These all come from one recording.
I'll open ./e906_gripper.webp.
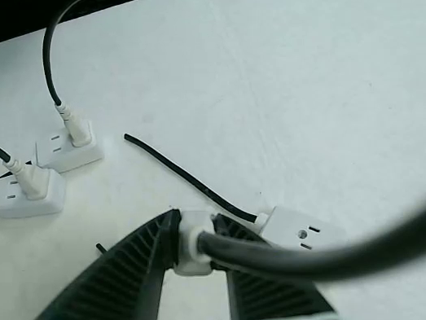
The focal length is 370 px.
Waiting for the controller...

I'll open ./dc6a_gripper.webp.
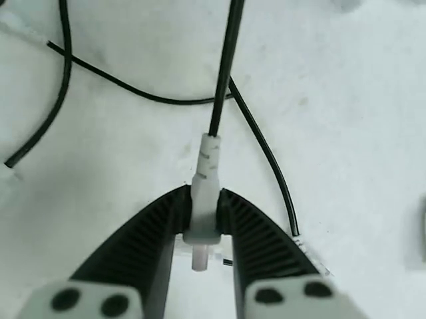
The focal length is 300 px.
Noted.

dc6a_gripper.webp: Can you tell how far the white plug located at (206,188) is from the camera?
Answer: The scene depth at the white plug located at (206,188) is 12.5 centimeters.
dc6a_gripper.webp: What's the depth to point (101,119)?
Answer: In camera coordinates, point (101,119) has a depth of 19.8 centimeters.
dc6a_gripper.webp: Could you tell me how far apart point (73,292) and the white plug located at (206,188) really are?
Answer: The 3D distance between point (73,292) and the white plug located at (206,188) comes to 6.3 centimeters.
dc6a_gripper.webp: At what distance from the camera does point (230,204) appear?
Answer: In camera coordinates, point (230,204) has a depth of 12.4 centimeters.
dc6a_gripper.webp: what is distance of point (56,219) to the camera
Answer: Point (56,219) appears at a camera distance of 20.5 centimeters.
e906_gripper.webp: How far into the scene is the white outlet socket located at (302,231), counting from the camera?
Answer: The camera's distance to the white outlet socket located at (302,231) comes out to 22.2 centimeters.
